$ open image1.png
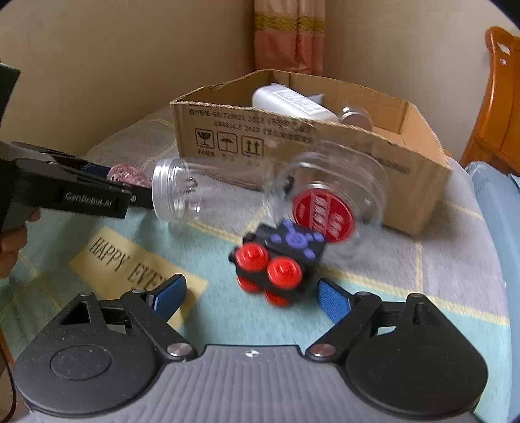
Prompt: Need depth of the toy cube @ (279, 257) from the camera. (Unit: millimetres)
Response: The toy cube @ (279, 257) sits about 140 mm away.

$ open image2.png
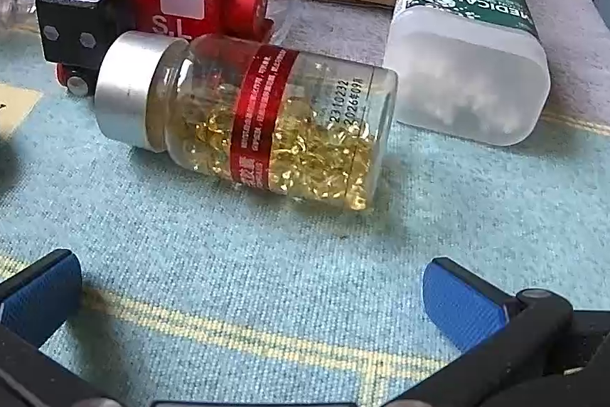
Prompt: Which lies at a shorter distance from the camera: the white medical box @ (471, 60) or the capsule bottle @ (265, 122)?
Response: Closer: the capsule bottle

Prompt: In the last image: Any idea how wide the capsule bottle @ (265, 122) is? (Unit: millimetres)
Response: Best guess: 42 mm.

